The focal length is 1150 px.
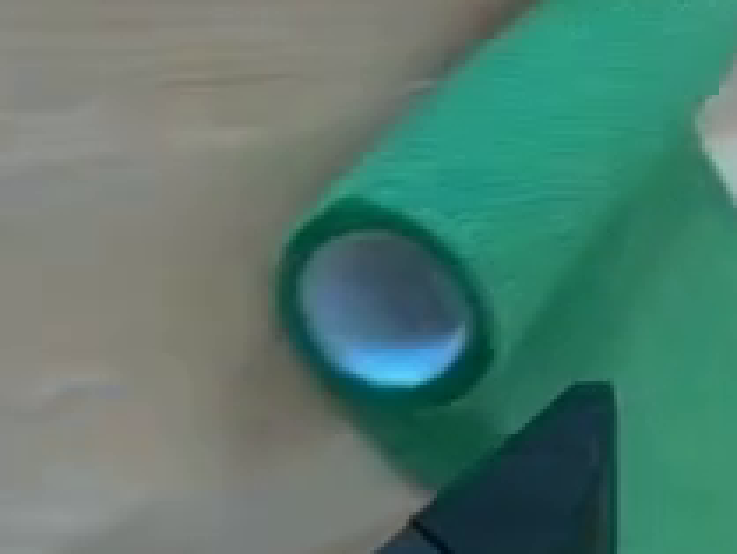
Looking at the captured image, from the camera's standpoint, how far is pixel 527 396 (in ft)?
0.502

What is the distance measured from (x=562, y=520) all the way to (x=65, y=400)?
58 mm

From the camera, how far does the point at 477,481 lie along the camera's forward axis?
8.2 cm

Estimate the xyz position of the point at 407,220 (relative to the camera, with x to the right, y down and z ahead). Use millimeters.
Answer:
(4, -6, 121)

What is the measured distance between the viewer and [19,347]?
0.115m

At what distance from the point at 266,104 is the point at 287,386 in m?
0.034

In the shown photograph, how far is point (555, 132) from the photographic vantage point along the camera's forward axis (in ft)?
0.460

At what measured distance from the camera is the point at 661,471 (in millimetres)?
167

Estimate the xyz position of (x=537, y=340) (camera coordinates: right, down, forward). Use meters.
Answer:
(0.024, 0.009, 0.158)

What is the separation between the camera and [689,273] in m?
0.186

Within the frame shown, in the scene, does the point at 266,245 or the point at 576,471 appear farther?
the point at 266,245

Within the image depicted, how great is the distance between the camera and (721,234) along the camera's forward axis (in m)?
0.196

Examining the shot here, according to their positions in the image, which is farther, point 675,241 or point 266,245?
point 675,241

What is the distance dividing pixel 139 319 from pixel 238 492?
0.80 inches

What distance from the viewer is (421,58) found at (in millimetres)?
160

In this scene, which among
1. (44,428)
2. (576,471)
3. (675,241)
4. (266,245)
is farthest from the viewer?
(675,241)

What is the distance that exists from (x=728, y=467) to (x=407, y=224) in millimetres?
86

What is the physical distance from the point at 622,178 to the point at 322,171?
1.58 inches

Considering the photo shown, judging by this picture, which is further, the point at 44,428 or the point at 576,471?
the point at 44,428

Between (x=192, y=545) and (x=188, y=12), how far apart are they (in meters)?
0.060

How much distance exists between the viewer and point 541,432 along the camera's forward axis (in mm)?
91

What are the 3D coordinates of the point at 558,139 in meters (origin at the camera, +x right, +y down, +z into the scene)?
(0.024, -0.017, 0.140)

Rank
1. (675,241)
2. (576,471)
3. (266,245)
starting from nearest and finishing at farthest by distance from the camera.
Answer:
(576,471) < (266,245) < (675,241)
